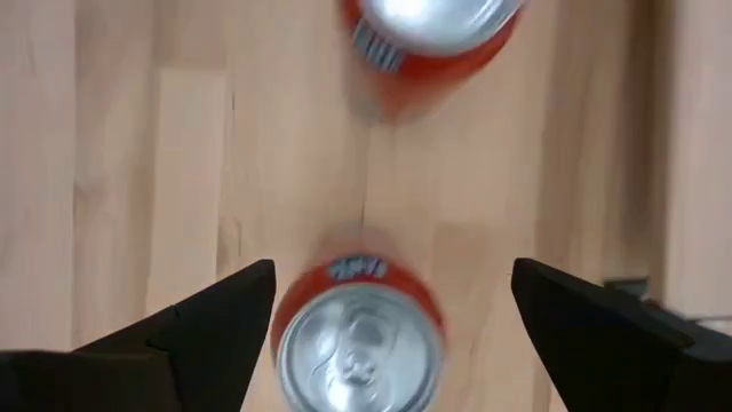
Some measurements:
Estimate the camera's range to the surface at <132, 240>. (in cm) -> 23.3 centimetres.
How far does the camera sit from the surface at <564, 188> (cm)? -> 23.6 centimetres.
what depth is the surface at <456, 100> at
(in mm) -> 229 millimetres.
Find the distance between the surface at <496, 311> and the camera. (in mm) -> 243 millimetres.
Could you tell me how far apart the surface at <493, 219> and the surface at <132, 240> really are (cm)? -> 22.9 centimetres.
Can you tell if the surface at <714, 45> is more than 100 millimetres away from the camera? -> Yes.
